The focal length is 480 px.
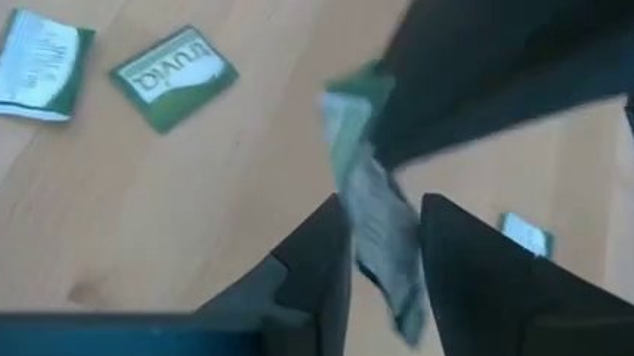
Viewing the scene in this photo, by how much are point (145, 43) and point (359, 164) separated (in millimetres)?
194

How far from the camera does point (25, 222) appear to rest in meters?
0.208

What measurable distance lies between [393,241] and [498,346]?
0.032 meters

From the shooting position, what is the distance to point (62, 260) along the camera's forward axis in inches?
8.24

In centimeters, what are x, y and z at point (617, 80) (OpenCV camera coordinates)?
(6.0, -1.9, 9.2)

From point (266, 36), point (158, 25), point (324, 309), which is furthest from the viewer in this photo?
point (266, 36)

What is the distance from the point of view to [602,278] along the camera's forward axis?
1.013 feet

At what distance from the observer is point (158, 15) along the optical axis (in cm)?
25.2

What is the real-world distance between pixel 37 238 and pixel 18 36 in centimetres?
9.5

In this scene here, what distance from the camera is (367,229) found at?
0.091 m

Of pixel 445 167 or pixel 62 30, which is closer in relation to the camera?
pixel 62 30

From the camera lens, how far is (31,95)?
217mm

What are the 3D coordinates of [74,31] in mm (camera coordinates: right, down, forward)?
(-116, -71, 230)

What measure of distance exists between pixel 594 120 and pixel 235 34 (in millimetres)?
268

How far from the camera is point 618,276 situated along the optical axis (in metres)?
0.314

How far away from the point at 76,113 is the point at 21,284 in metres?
0.078

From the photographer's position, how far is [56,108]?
0.218m

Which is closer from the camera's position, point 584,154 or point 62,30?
point 62,30

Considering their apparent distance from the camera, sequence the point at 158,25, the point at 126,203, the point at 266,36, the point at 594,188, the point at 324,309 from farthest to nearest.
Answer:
the point at 594,188 → the point at 266,36 → the point at 158,25 → the point at 126,203 → the point at 324,309

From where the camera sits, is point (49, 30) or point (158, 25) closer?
point (49, 30)

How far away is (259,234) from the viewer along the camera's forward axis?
241 millimetres

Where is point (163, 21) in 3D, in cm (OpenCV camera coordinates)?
(-8.1, -8.3, 25.2)

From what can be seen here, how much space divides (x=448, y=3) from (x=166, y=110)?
17.8cm
